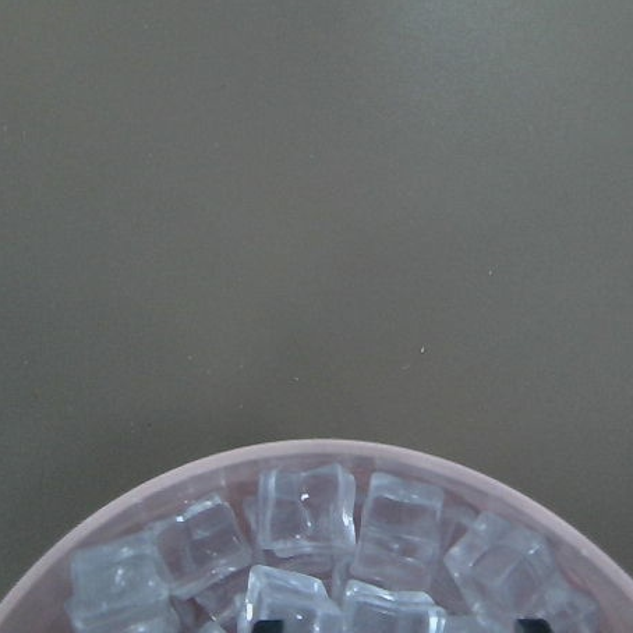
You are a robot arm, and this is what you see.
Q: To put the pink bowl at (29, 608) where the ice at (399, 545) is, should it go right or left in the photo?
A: right
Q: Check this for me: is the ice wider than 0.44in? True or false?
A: true
